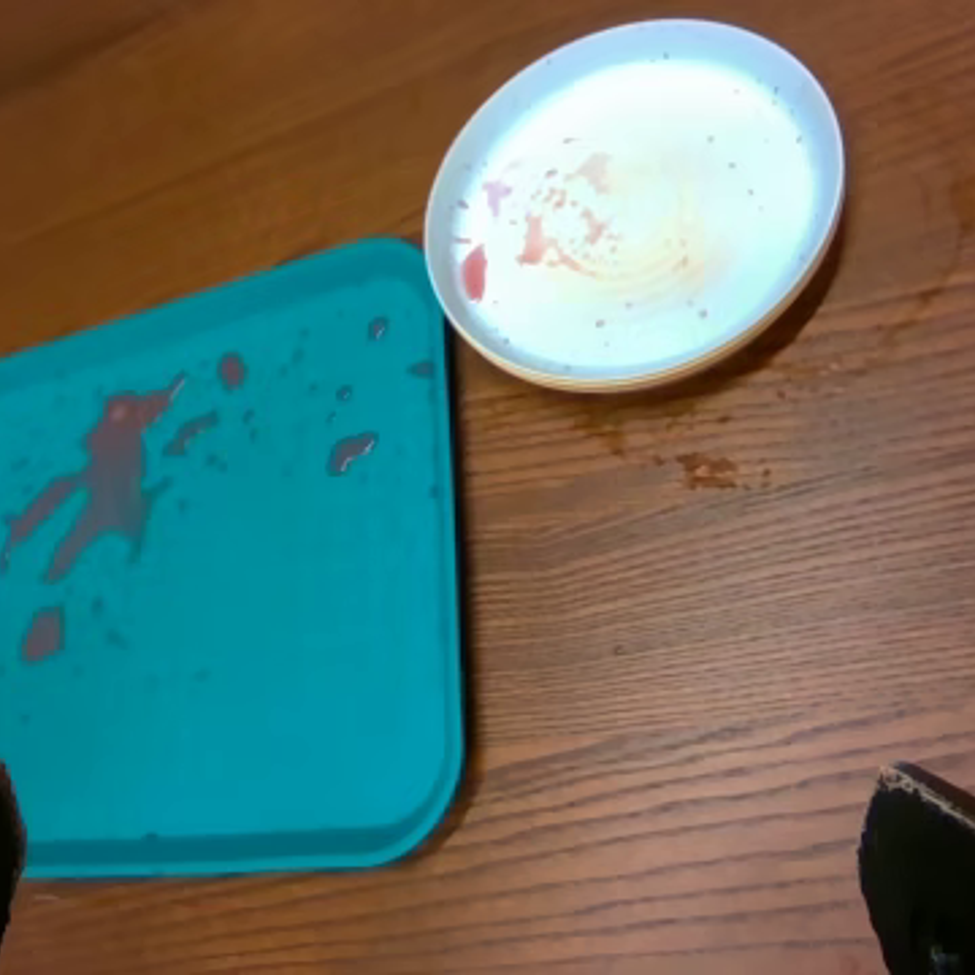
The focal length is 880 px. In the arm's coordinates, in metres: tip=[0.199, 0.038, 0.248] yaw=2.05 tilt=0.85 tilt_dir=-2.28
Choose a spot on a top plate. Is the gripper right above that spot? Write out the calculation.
Top plate: at (635, 196)
Going straight down, the gripper lands at: (715, 803)
Error right in the picture ≈ -0.012 m
Error up in the picture ≈ 0.264 m
Picture right, in the arm's axes = (cos(yaw), sin(yaw)) = (cos(2.05), sin(2.05)) = (-0.461, 0.887)
Picture up, in the arm's axes = (-sin(yaw), cos(yaw)) = (-0.887, -0.461)
Move = error right × picture right + error up × picture up = -0.012 × (-0.461, 0.887) + 0.264 × (-0.887, -0.461) = (-0.229, -0.132) m
New position = tip + move = (0.199, 0.038) + (-0.229, -0.132) = (-0.030, -0.094) m
Length of the move = √((-0.229)² + (-0.132)²) = 0.264 m
Lined up (within 0.02 m)? 0.264 ≥ 0.02, so no
